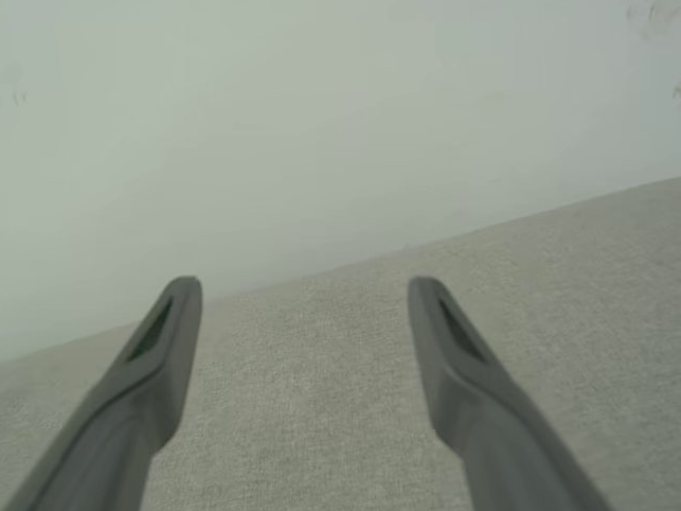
How much farther from the viewer is the surface at x=632, y=179 than the surface at x=72, y=469? Report lengths in millimeters. No need to be exact. Say it as you would aloud.
Answer:
five hundred ninety-seven millimetres
